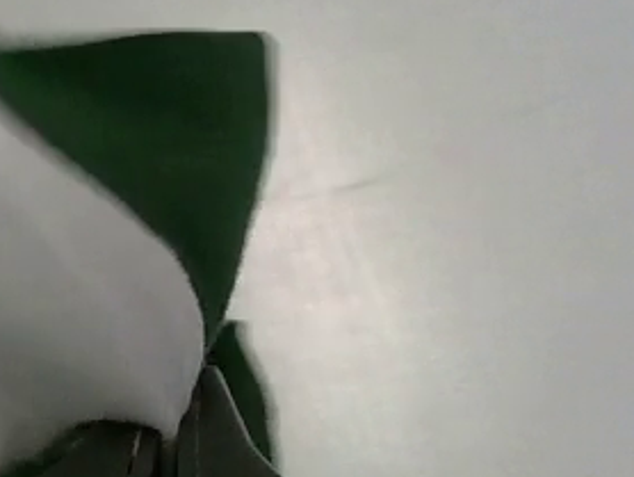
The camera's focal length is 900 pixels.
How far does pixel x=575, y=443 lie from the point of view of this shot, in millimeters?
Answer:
295
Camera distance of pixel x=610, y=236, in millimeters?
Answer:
303
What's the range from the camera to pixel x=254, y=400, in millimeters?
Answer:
281
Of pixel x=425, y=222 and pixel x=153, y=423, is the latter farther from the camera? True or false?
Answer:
False
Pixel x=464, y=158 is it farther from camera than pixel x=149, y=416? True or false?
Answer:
True
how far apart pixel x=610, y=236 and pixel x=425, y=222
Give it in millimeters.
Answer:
61
